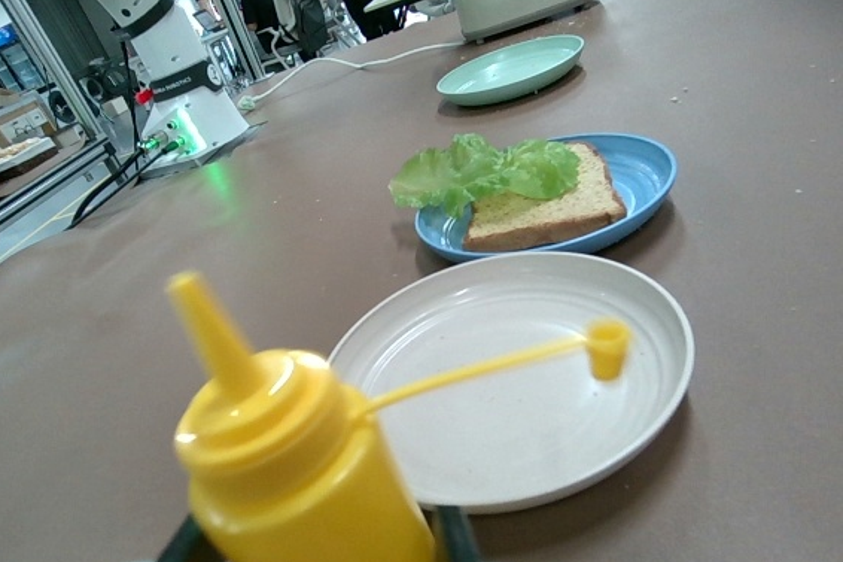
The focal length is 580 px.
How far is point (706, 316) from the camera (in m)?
0.32
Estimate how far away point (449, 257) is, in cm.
42.8
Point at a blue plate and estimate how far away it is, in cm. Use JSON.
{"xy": [642, 164], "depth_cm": 45.3}
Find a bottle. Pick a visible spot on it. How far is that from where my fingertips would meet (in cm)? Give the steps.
Where the fingertips would meet: at (332, 533), depth ≈ 16.4 cm
Bottle: at (301, 498), depth ≈ 11.1 cm
Forward = object depth - fingertip depth = 11.1 - 16.4 = -5.3 cm
Right of the fingertips ≈ -0.2 cm
Down from the fingertips ≈ -2.6 cm
Distance = √(forward² + right² + down²) = √((-5.3)² + (-0.2)² + (-2.6)²) = 5.9 cm
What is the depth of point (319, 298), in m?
0.48
